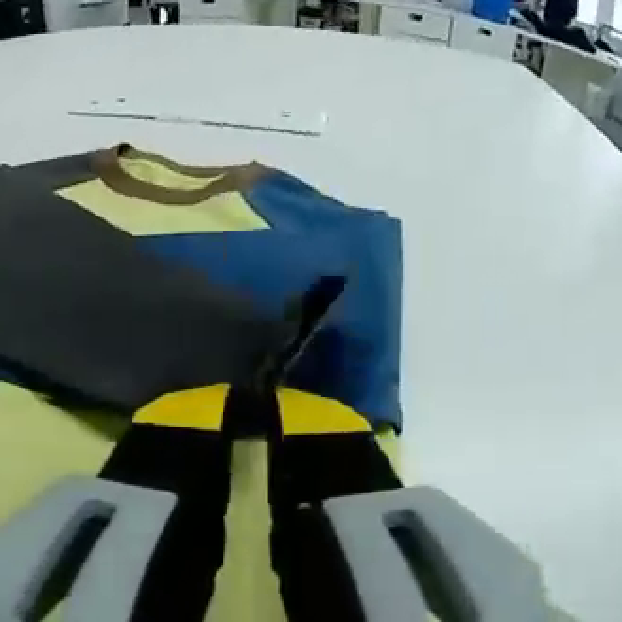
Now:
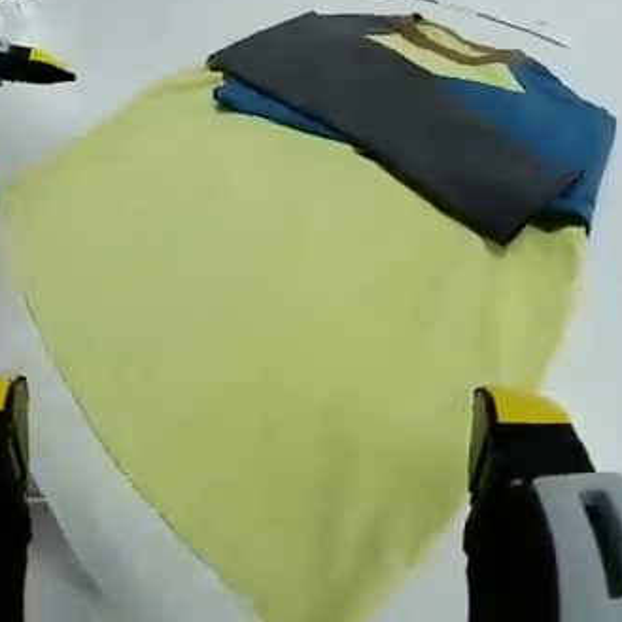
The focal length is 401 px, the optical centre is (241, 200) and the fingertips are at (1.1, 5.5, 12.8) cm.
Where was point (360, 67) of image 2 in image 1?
[37, 248]
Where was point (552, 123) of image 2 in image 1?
[313, 263]
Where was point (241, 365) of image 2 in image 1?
out of view
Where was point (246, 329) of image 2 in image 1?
out of view
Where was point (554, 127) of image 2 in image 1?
[317, 268]
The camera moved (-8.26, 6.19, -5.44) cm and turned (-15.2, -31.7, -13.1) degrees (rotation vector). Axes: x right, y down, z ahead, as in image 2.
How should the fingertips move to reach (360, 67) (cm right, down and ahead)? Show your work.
In image 1: (37, 248)
Lens distortion: too large to triangulate
Depth by eye ≈ 31.3 cm
Right of the camera ≈ 10.0 cm
Down from the camera ≈ -11.2 cm
Offset = (right, down, depth) − fingertips = (10.0, -11.2, 31.3) − (1.1, 5.5, 12.8) = (8.9, -16.7, 18.5) cm
Would closing now pinch that exact spot? no
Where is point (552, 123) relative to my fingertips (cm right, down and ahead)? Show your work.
In image 1: (313, 263)
Lens distortion: too large to triangulate
Depth by eye ≈ 22.2 cm
Right of the camera ≈ 22.6 cm
Down from the camera ≈ -5.6 cm
Offset = (right, down, depth) − fingertips = (22.6, -5.6, 22.2) − (1.1, 5.5, 12.8) = (21.5, -11.1, 9.4) cm
Would closing now pinch that exact spot? no
